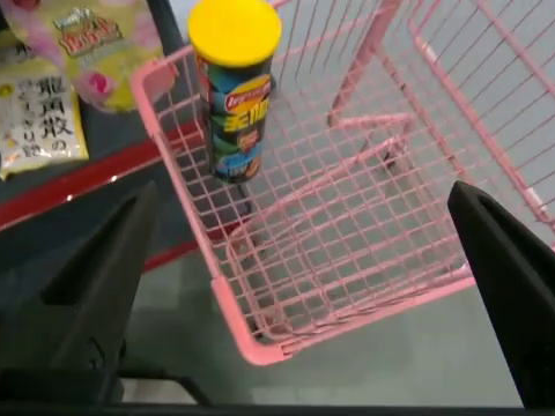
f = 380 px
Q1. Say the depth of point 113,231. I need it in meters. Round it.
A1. about 0.10 meters

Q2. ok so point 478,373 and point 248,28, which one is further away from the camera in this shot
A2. point 478,373

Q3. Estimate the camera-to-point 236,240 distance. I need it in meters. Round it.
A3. about 0.93 meters

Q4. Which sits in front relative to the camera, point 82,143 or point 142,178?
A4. point 82,143

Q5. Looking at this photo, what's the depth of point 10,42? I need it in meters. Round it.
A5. about 0.62 meters

